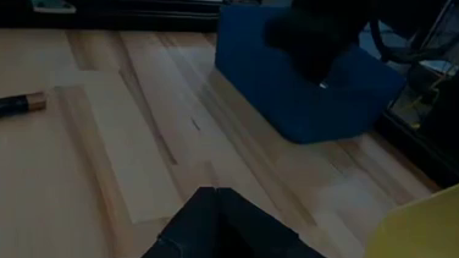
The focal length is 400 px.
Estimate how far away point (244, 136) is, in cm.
36.9
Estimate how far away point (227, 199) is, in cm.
9.5
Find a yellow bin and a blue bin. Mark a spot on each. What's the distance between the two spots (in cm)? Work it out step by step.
Yellow bin: pixel (429, 251), depth ≈ 29.0 cm
Blue bin: pixel (314, 114), depth ≈ 36.7 cm
Difference across the image ≈ 12.0 cm
Depth difference = 36.7 − 29.0 = 7.7 cm
Distance = √(difference across the image² + depth difference²) = √(12.0² + 7.7²) = 14.3 cm
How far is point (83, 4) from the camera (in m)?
0.497
